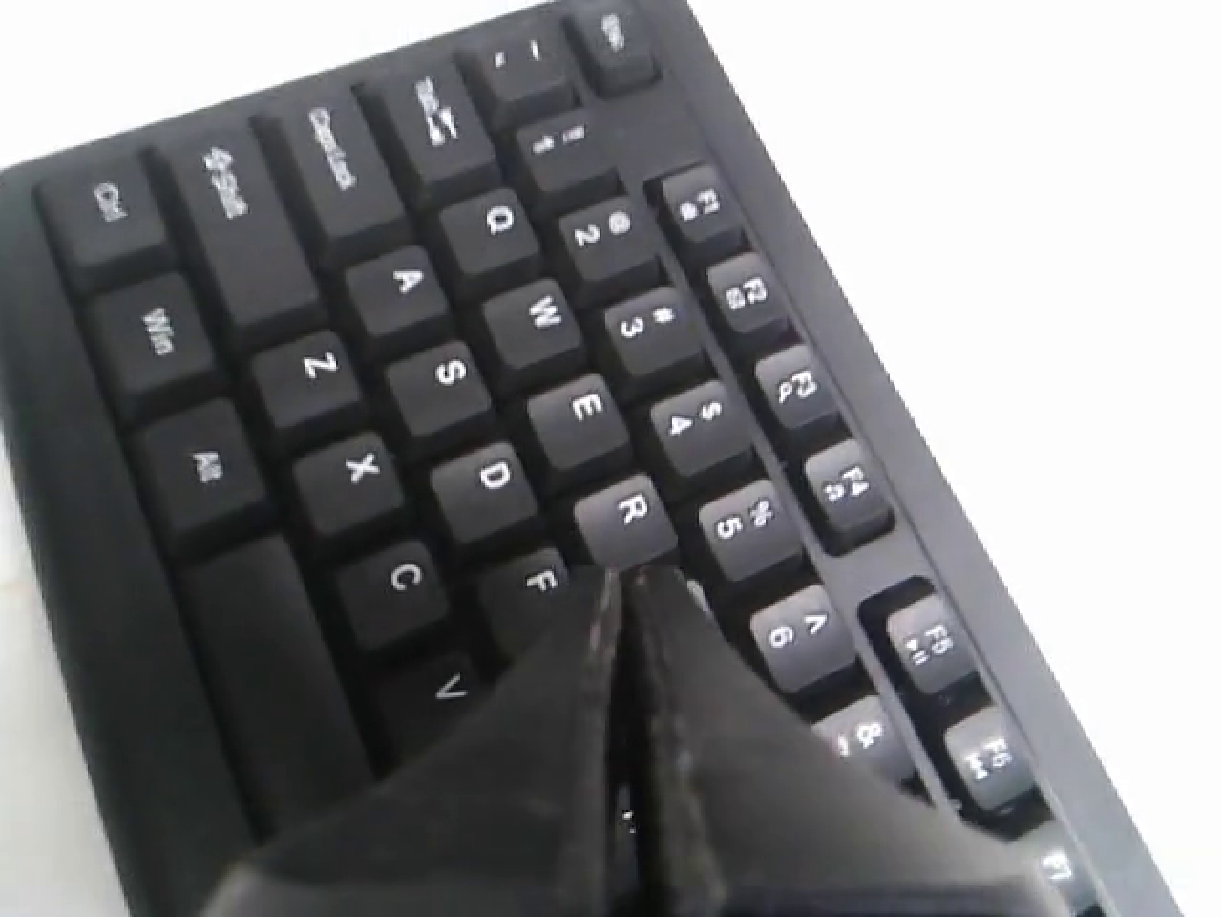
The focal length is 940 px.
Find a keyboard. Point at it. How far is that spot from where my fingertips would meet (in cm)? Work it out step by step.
Where the fingertips would meet: at (621, 683), depth ~ 12.0 cm
Keyboard: at (384, 342), depth ~ 16.1 cm
Forward = object depth - fingertip depth = 16.1 - 12.0 = 4.1 cm
Right of the fingertips ~ -4.0 cm
Down from the fingertips ~ -4.7 cm
Distance = sqrt(forward**2 + right**2 + down**2) = sqrt(4.1**2 + (-4.0)**2 + (-4.7)**2) = 7.4 cm
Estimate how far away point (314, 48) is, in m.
0.191
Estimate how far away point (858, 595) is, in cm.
16.1
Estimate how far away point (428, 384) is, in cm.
15.9
